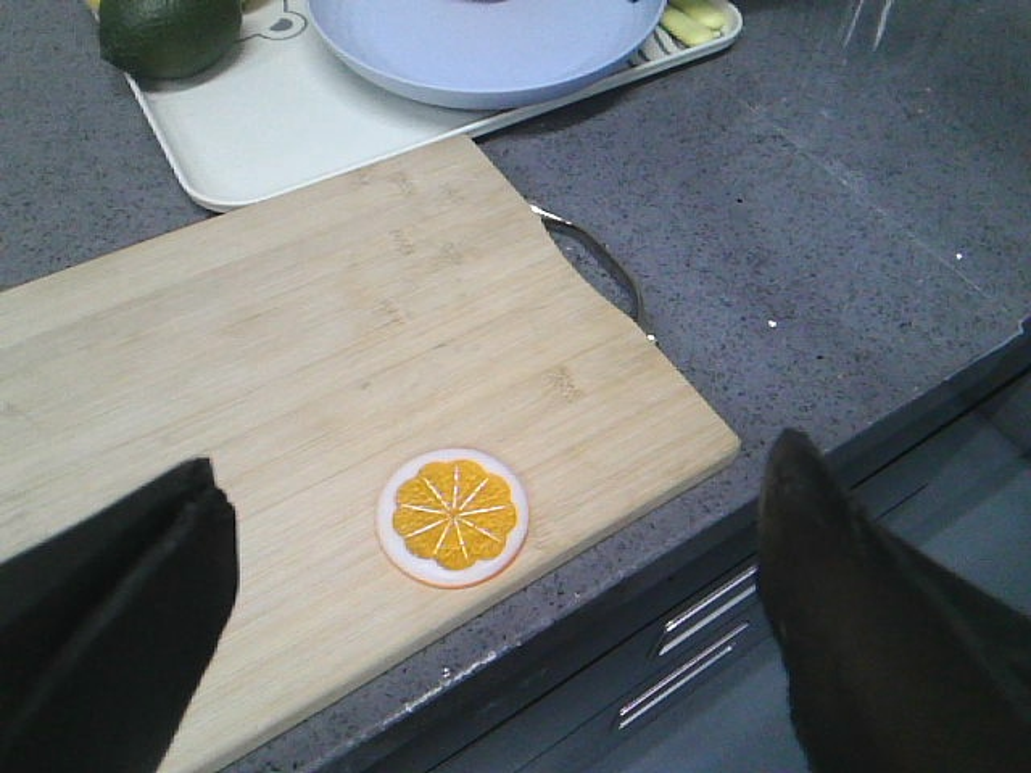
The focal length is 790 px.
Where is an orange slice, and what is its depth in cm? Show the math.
Position in the image: (453, 514)
Edges: (376, 519), (527, 519)
Apparent size = 527 - 376 = 151 px
Actual size: about 5.8 cm
Distance = focal length * actual size / apparent size = 790 * 5.8 / 151 = 30.3 cm
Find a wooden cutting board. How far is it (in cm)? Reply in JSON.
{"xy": [322, 371], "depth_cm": 34.7}
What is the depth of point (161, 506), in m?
0.09
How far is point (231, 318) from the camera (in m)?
0.36
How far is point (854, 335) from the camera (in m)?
0.38
